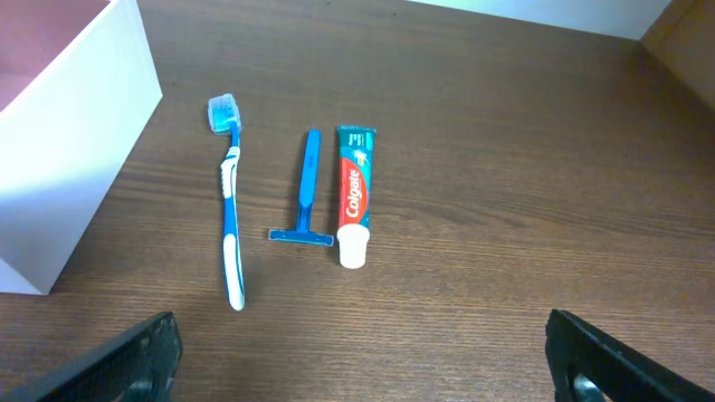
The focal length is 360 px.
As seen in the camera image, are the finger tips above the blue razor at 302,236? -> Nope.
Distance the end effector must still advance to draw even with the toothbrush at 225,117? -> 23.2 cm forward.
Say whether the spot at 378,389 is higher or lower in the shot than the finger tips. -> In the shot, the spot at 378,389 appears lower than the finger tips.
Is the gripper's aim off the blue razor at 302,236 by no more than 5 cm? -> Nope.
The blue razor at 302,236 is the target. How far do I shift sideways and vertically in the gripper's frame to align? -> Move 3.7 cm left and 5.6 cm down.
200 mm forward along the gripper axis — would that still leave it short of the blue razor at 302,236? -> Nope.
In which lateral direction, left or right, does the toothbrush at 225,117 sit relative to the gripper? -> Should be left.
